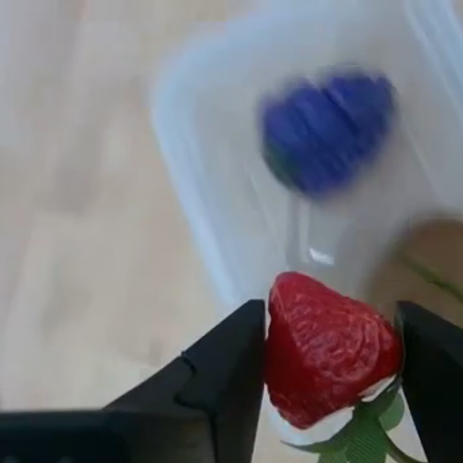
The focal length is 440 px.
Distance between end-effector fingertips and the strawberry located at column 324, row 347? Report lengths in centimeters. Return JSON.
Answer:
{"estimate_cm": 2}
